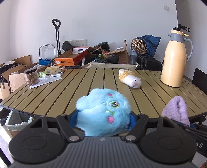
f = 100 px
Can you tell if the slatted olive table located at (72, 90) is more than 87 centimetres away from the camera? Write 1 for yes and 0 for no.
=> 0
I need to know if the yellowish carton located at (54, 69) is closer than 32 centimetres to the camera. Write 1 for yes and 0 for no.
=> 0
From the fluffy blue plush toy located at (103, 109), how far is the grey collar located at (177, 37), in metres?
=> Best guess: 0.532 metres.
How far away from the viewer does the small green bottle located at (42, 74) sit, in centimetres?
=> It's about 56.6 centimetres away.
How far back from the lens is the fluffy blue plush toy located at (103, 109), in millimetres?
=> 119 millimetres or so.
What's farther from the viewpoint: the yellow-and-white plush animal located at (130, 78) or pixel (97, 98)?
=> Probably the yellow-and-white plush animal located at (130, 78).
